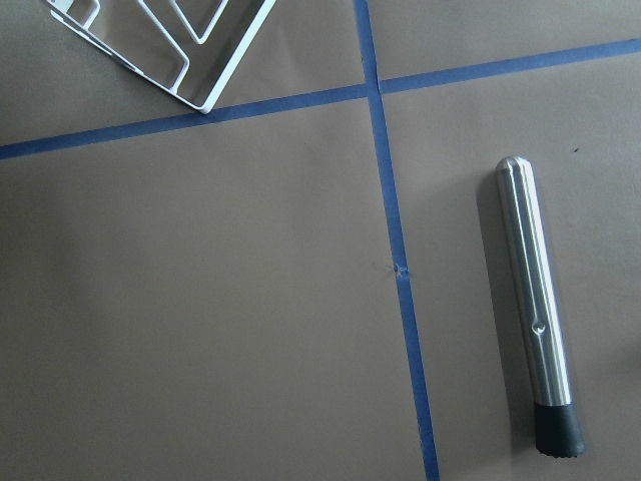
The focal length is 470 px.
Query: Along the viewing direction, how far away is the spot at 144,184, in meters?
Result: 0.342 meters
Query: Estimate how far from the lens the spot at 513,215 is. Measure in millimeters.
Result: 320 millimeters
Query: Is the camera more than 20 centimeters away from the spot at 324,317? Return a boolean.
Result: True
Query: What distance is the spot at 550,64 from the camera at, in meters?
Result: 0.331 meters
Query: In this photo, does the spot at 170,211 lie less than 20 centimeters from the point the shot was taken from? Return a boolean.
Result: False
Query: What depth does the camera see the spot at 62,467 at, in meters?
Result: 0.349 meters
